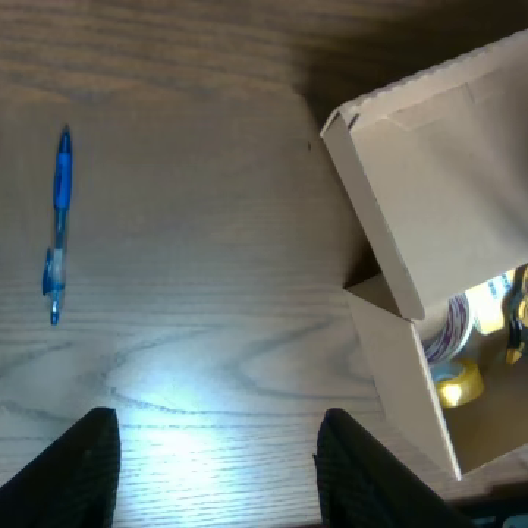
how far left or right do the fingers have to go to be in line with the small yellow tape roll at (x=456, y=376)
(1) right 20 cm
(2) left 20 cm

1

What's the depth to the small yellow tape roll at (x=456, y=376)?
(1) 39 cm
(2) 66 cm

1

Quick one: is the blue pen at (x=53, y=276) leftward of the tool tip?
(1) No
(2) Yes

2

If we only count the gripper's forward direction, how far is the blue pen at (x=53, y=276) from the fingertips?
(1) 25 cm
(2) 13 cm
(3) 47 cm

1

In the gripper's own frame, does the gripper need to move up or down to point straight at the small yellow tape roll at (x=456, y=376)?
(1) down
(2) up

1

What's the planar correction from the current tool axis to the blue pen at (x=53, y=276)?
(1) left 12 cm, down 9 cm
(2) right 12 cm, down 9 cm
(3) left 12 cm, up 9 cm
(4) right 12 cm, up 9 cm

1

